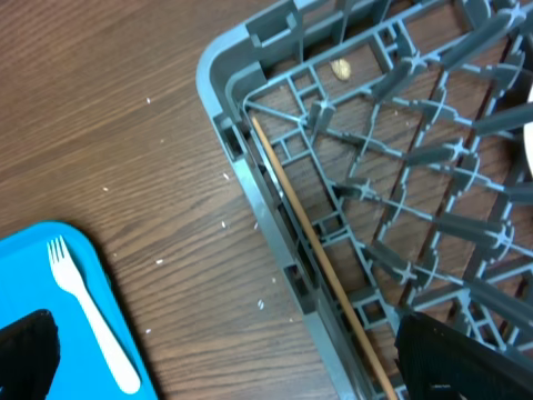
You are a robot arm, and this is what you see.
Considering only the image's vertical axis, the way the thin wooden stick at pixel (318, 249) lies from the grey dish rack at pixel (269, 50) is down.
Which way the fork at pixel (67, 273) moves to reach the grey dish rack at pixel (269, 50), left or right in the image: right.
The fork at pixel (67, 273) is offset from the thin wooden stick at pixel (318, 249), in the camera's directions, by 218 mm to the left, 30 mm down and 53 mm forward.
